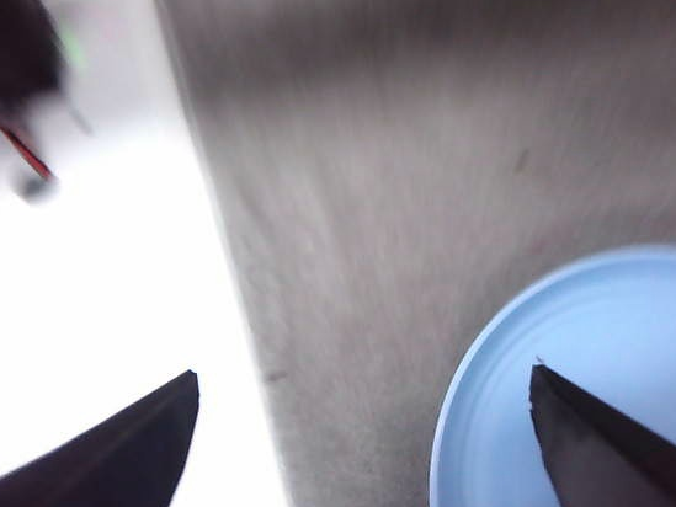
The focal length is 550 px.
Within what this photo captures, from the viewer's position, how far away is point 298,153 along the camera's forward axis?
27.7 centimetres

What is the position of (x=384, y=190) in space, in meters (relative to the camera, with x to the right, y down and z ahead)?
(0.023, -0.031, 0.271)

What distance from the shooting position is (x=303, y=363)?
25.7 cm

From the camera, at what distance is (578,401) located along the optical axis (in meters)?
0.10

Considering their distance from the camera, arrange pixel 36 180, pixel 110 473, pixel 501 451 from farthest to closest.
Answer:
pixel 36 180
pixel 501 451
pixel 110 473

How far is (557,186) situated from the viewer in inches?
10.42

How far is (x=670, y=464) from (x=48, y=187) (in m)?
0.28

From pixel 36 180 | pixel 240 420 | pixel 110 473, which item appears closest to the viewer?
pixel 110 473

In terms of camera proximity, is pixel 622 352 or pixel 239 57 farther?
pixel 239 57

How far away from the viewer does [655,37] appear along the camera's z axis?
0.27 metres

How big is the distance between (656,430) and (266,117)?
9.03 inches

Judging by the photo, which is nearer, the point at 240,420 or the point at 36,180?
the point at 240,420

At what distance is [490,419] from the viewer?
231mm

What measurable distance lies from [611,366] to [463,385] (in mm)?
65

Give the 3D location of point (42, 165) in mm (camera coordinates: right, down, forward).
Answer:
(-145, -43, 281)

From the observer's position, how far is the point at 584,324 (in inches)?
9.13

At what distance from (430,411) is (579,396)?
15.5 cm

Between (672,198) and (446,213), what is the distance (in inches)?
4.25

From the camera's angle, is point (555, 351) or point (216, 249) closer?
point (555, 351)

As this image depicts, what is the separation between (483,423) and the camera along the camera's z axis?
23.0cm

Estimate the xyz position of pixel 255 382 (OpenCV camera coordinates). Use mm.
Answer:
(-38, 59, 257)

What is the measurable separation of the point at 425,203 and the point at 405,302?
0.161 feet

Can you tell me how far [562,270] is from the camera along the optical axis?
257mm
